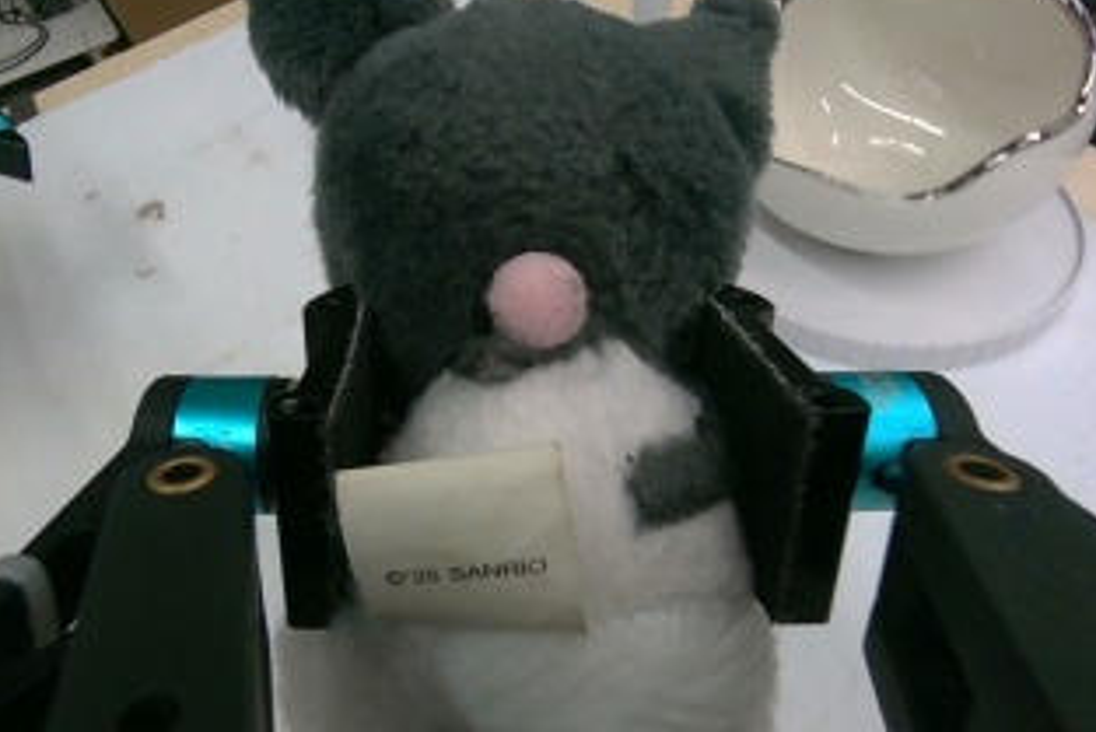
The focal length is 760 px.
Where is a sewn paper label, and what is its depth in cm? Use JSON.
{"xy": [460, 541], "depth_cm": 6.9}
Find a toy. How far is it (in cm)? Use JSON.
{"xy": [548, 134], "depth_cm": 7.8}
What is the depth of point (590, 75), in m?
0.081
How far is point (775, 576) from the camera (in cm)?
7.7
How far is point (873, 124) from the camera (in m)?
0.357
